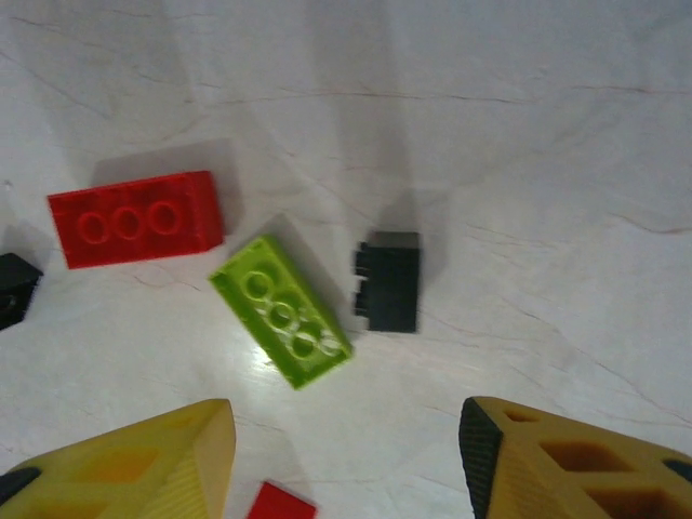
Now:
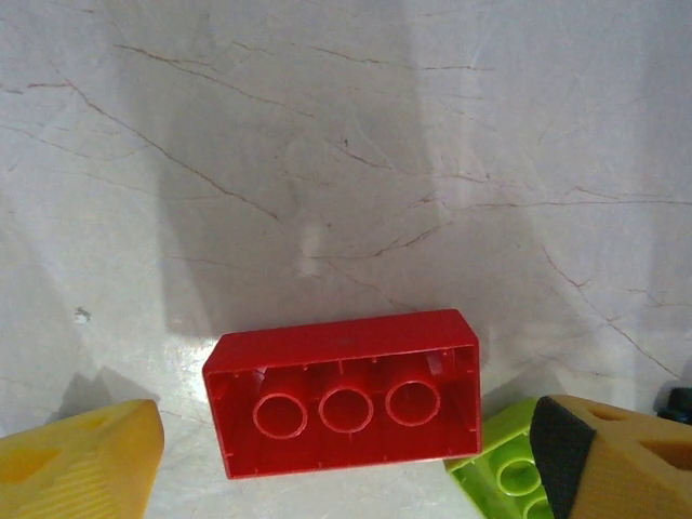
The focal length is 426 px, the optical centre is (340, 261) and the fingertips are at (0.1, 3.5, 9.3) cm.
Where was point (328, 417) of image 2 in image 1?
[118, 229]
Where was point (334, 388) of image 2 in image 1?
[119, 209]
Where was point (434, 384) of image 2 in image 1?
[173, 206]
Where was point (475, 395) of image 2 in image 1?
[195, 212]
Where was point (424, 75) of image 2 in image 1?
[175, 21]
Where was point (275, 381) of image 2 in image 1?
[90, 207]
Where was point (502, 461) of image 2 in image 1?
[241, 273]
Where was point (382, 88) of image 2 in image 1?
[152, 32]
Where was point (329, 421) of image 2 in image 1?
[119, 231]
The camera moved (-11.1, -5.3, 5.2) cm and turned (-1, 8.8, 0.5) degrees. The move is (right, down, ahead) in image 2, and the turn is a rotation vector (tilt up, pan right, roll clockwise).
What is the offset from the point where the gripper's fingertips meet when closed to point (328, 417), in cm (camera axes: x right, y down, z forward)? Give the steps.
In image 1: (118, 229)
Lens distortion: small
With the camera's turn undone = (118, 229) rotated by (1, -8.8, -0.5) degrees = (26, 220)
Parallax in x = 26 - 328 = -302 px
Pixels from centre = 26 - 340 = -314 px
Depth = (focal length * move right - pixels from centre * move ahead) / parallax = (426 * (-11.1) - (-314) * 5.2) / (-302) = (-4728.6 - (-1632.8)) / (-302) = -3095.8 / (-302) = 10.3 cm
Right of the camera = (x - centre x) * depth / focal length = (328 - 340) * 10.3 / 426 = -0.3 cm
Down from the camera = (y - centre y) * depth / focal length = (417 - 261) * 10.3 / 426 = 3.8 cm
Offset = (right, down, depth) - fingertips = (-0.3, 3.8, 10.3) - (0.1, 3.5, 9.3) = (-0.4, 0.3, 1.0) cm
If I closed now, would that point be between the fingertips? maybe
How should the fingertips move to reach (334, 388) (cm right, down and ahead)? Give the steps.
In image 1: (119, 209)
Lens distortion: small
With the camera's turn undone = (119, 209) rotated by (1, -8.8, -0.5) degrees = (27, 198)
Parallax in x = 27 - 334 = -307 px
Pixels from centre = 27 - 340 = -313 px
Depth = (focal length * move right - pixels from centre * move ahead) / parallax = (426 * (-11.1) - (-313) * 5.2) / (-307) = (-4728.6 - (-1627.6)) / (-307) = -3101 / (-307) = 10.1 cm
Right of the camera = (x - centre x) * depth / focal length = (334 - 340) * 10.1 / 426 = -0.1 cm
Down from the camera = (y - centre y) * depth / focal length = (388 - 261) * 10.1 / 426 = 3.0 cm
Offset = (right, down, depth) - fingertips = (-0.1, 3.0, 10.1) - (0.1, 3.5, 9.3) = (-0.2, -0.5, 0.8) cm
If I closed now, would that point be between the fingertips? maybe
